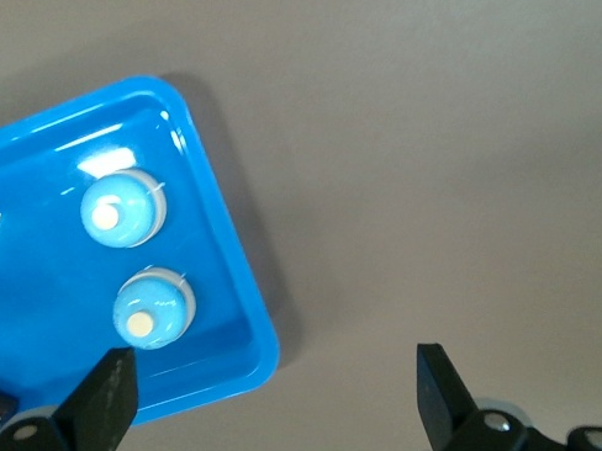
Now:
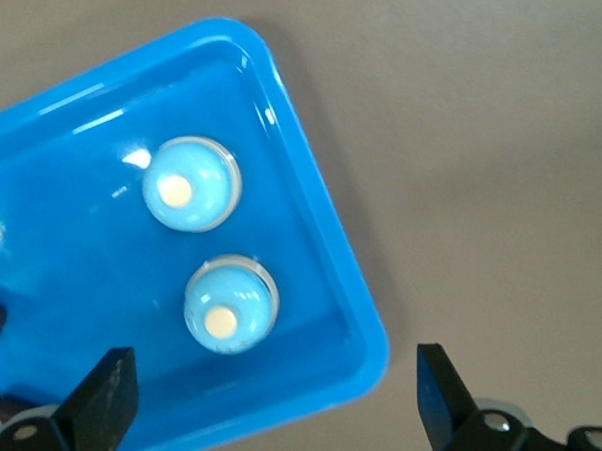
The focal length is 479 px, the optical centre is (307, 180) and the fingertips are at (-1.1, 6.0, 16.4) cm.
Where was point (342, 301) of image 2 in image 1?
[244, 310]
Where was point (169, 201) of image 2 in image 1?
[100, 225]
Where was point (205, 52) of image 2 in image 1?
[135, 102]
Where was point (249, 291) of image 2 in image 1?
[166, 299]
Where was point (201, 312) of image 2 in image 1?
[126, 316]
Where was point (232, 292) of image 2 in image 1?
[152, 300]
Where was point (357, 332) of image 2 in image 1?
[254, 336]
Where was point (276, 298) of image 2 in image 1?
[193, 304]
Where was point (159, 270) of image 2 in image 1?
[95, 278]
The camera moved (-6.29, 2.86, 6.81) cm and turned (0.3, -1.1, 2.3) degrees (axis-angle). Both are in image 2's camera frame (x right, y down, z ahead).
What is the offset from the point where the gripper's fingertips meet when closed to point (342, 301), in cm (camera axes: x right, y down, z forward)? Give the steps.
Same point in image 1: (244, 310)
Lens distortion: small
Corrected for the turn = (244, 310) rotated by (-0.3, 1.1, -2.3) degrees = (259, 315)
Parallax in x = 259 - 342 = -83 px
Pixels from centre = 259 - 307 = -48 px
Depth = (focal length * move right - pixels from centre * move ahead) / parallax = (479 * (-6.29) - (-48) * 6.81) / (-83) = (-3012.91 - (-326.88)) / (-83) = -2686.03 / (-83) = 32.4 cm
Right of the camera = (x - centre x) * depth / focal length = (342 - 307) * 32.4 / 479 = 2.4 cm
Down from the camera = (y - centre y) * depth / focal length = (301 - 180) * 32.4 / 479 = 8.2 cm
From the fingertips = (right, down, depth) - fingertips = (2.4, 8.2, 32.4) - (-1.1, 6.0, 16.4) = (3.5, 2.2, 16.0) cm
Is that point where the fingertips would close? no
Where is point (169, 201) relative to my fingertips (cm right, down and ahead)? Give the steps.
Same point in image 1: (100, 225)
Lens distortion: small
Corrected for the turn = (100, 225) rotated by (-0.3, 1.1, -2.3) degrees = (113, 235)
Parallax in x = 113 - 169 = -56 px
Pixels from centre = 113 - 307 = -194 px
Depth = (focal length * move right - pixels from centre * move ahead) / parallax = (479 * (-6.29) - (-194) * 6.81) / (-56) = (-3012.91 - (-1321.14)) / (-56) = -1691.77 / (-56) = 30.2 cm
Right of the camera = (x - centre x) * depth / focal length = (169 - 307) * 30.2 / 479 = -8.7 cm
Down from the camera = (y - centre y) * depth / focal length = (201 - 180) * 30.2 / 479 = 1.3 cm
From the fingertips = (right, down, depth) - fingertips = (-8.7, 1.3, 30.2) - (-1.1, 6.0, 16.4) = (-7.6, -4.7, 13.8) cm
Is that point where the fingertips would close? no
